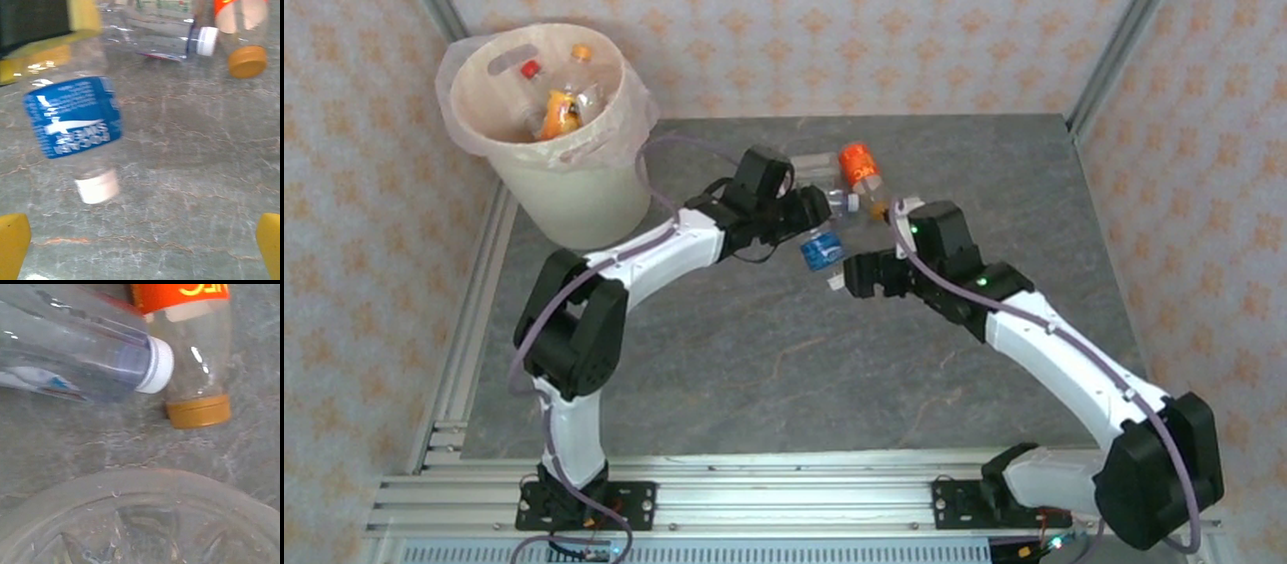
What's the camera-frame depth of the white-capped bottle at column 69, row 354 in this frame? Roughly 0.183 m.
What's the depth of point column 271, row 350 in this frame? Roughly 0.374 m.
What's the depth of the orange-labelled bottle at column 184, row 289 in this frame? Roughly 0.226 m.
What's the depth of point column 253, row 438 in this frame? Roughly 0.340 m.
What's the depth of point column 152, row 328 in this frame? Roughly 0.239 m.
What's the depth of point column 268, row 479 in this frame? Roughly 0.347 m.
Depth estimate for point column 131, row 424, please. Roughly 0.255 m.
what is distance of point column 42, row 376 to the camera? Roughly 0.183 m.
